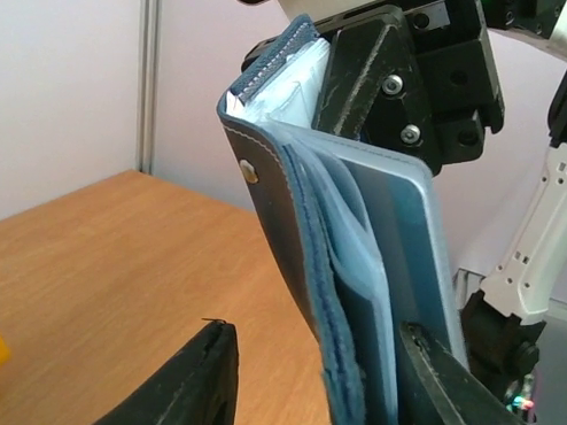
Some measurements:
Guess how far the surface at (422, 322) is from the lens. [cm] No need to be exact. 9 centimeters.
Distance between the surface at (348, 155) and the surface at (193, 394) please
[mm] 48 millimeters.
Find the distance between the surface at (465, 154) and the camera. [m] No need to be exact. 0.17 meters.
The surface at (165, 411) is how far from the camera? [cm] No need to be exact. 6 centimeters.
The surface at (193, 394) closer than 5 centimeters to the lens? No.
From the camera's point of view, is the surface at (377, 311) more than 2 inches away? Yes.
